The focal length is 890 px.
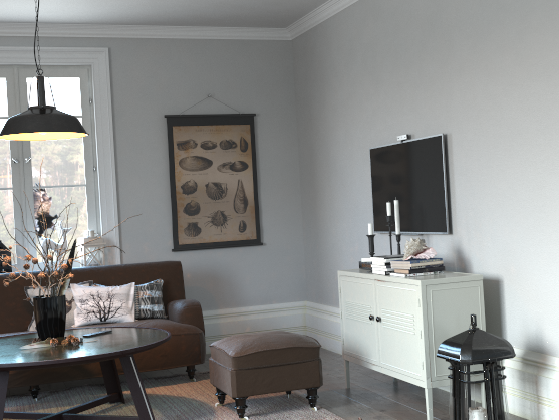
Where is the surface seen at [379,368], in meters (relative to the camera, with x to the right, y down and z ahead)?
(0.59, 0.93, 5.19)

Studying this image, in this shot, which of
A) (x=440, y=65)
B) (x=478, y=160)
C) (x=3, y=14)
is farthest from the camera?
(x=3, y=14)

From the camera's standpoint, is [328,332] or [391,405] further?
[328,332]

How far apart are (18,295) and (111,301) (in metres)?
0.69

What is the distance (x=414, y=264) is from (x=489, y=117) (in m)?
0.92

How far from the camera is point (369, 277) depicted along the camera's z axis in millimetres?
5258

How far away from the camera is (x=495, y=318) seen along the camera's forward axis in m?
4.93

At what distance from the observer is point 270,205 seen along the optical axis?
7.75 metres

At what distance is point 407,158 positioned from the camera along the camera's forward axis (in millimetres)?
5758

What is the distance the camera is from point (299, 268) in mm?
7821

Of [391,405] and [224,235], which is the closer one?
[391,405]

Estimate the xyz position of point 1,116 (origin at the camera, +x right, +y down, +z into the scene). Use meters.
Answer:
(-2.18, -0.74, 7.10)

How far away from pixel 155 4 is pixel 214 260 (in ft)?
7.20

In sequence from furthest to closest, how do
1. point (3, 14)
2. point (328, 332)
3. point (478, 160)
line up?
1. point (328, 332)
2. point (3, 14)
3. point (478, 160)

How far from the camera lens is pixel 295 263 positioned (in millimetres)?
7809

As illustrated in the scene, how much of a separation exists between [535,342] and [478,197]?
907 millimetres

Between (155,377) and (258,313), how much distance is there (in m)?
1.43

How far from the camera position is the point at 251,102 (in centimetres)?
771

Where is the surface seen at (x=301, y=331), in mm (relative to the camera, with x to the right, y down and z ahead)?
(195, 1056, 7774)

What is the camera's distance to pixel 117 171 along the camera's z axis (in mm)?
7333

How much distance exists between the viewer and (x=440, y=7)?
533 cm

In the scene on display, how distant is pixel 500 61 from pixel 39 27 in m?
3.93
